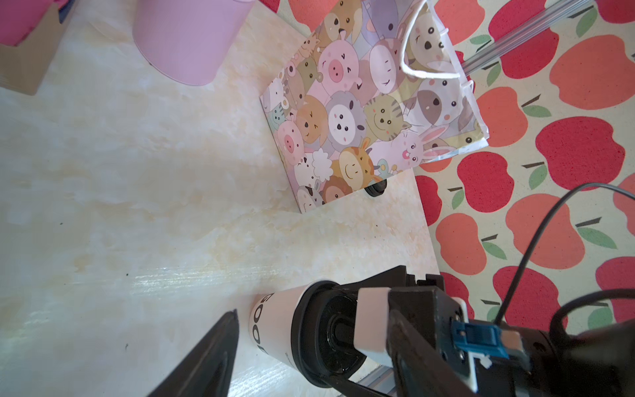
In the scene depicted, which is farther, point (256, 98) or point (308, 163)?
point (256, 98)

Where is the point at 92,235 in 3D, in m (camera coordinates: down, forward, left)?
(0.036, 0.207, 0.206)

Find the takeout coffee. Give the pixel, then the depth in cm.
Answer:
(275, 327), 22.6 cm

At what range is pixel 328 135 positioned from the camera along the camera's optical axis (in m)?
0.32

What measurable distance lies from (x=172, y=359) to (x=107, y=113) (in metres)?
0.25

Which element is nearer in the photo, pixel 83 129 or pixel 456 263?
pixel 83 129

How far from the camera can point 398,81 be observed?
0.812 ft

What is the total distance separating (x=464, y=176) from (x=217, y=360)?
883 millimetres

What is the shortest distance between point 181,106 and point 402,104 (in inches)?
11.14

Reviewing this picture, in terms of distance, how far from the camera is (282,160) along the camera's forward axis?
1.286 feet

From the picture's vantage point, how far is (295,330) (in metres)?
0.19

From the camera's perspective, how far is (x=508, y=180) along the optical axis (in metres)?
0.67

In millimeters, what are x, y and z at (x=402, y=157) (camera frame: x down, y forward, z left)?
(-40, 263, -107)

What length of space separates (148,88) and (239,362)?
0.33 metres

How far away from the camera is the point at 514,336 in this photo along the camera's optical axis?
91 mm

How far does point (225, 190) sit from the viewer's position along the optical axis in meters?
0.31

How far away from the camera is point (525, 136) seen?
65.5cm

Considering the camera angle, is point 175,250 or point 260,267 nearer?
point 175,250
